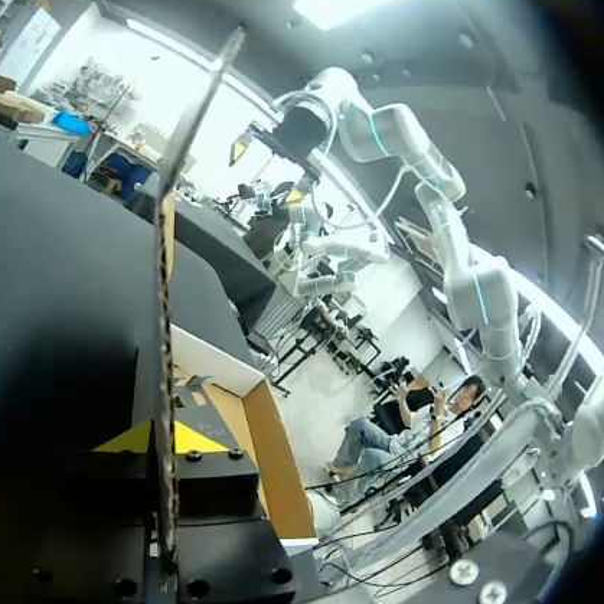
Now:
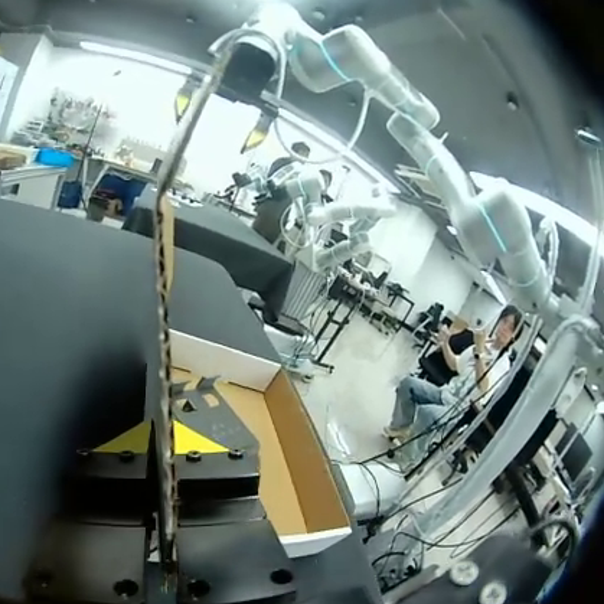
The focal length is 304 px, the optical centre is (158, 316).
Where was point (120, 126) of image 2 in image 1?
[140, 110]
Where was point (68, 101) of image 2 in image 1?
[98, 73]
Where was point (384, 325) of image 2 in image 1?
[346, 364]
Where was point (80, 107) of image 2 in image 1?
[107, 81]
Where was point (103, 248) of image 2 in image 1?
[105, 224]
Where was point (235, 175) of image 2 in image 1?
[241, 186]
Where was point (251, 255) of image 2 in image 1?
[239, 266]
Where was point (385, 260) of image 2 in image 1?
[363, 303]
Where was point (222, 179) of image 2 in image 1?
[227, 187]
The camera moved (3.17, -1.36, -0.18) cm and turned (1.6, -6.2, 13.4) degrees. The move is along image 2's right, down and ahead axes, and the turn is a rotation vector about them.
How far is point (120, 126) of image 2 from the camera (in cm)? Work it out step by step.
In image 1: (140, 110)
Lens distortion: too large to triangulate
Depth ~ 395.7 cm
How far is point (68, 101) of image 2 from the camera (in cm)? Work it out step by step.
In image 1: (98, 73)
Lens distortion: too large to triangulate
Depth ~ 372.1 cm
